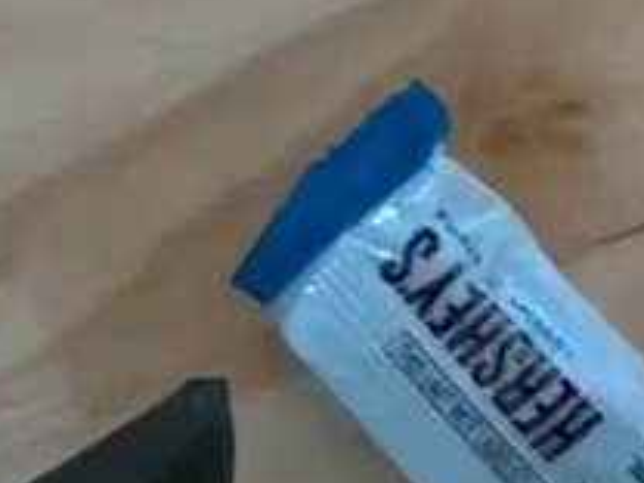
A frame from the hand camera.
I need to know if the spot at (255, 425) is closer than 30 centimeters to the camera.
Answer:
yes
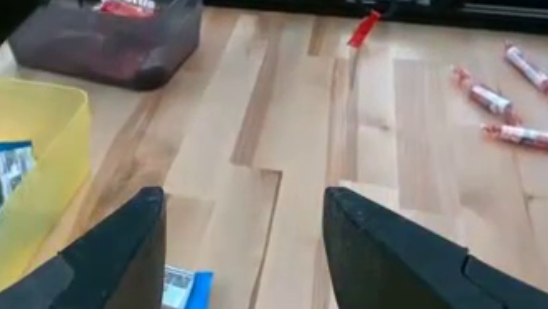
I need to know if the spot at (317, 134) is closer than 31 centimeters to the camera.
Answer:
no
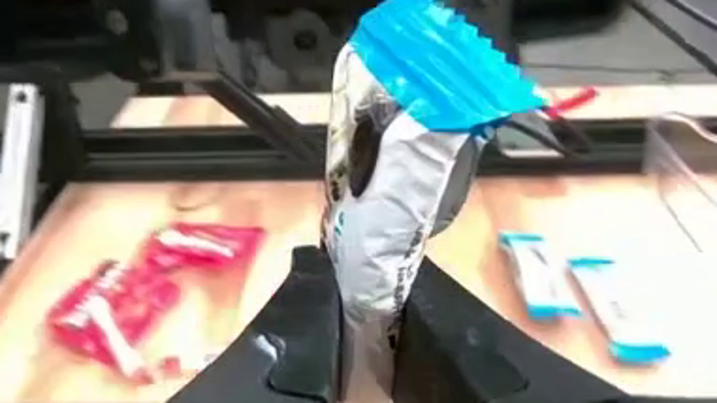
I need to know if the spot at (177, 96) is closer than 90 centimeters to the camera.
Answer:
yes
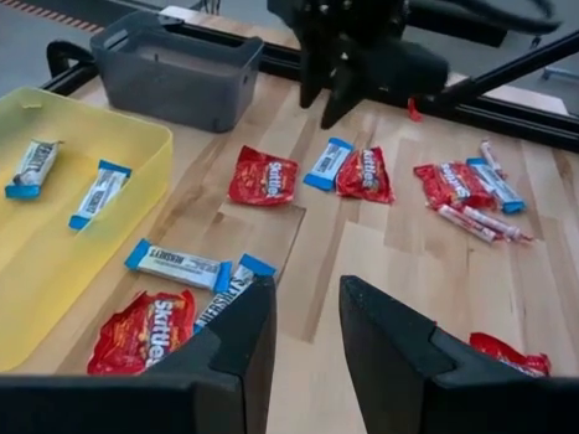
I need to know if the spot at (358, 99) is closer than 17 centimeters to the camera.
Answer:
no
